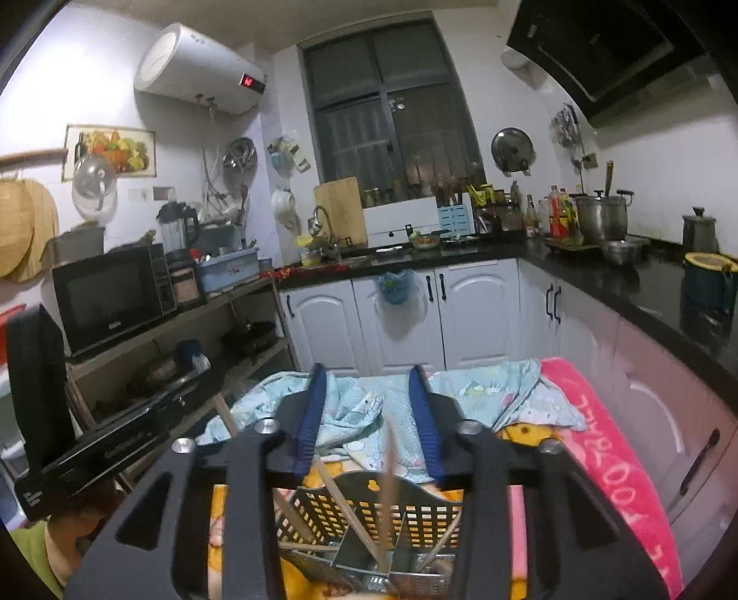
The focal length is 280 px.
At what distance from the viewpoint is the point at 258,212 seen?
172.5cm

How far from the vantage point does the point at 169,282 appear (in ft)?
2.853

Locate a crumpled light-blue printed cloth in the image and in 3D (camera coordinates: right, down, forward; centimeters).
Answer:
(360, 406), at (-1.1, 18.4, 48.6)

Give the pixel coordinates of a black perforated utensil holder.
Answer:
(341,512)

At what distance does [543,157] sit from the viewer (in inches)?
55.57

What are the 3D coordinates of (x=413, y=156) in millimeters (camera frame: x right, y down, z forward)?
(330, -1039, 1792)

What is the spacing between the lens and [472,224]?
5.523ft

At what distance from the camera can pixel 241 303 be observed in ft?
5.286

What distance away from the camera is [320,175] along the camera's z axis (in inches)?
74.69

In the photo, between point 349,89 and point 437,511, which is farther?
point 349,89

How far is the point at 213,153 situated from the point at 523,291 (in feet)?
6.486

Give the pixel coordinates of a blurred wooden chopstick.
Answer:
(389,466)

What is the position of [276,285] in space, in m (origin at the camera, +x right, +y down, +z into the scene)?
(-0.495, -0.102, 1.512)

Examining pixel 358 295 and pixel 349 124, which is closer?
pixel 358 295

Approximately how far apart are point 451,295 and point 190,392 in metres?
1.282

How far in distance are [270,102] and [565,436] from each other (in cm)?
239.4

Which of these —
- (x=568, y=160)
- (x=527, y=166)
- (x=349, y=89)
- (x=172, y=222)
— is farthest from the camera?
(x=349, y=89)

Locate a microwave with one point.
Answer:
(110, 295)

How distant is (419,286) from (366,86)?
1656mm

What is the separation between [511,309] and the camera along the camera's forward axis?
1253 millimetres

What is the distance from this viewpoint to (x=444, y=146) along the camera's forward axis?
66.93 inches
